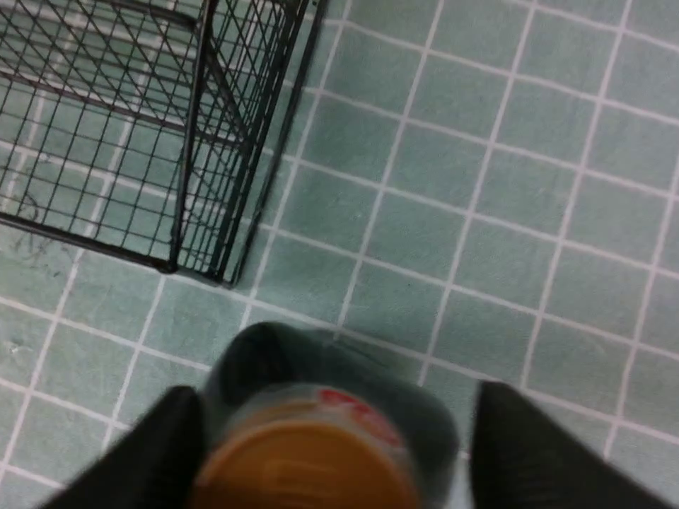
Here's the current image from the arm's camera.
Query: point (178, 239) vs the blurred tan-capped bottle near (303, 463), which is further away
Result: Point (178, 239).
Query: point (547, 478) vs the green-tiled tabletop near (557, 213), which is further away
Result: The green-tiled tabletop near (557, 213).
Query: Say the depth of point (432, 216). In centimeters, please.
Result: ~34.4 cm.
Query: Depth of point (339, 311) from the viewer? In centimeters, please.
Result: ~33.7 cm.
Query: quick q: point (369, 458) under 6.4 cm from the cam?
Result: Nope.
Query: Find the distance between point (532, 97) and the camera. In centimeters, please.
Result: ~35.3 cm.
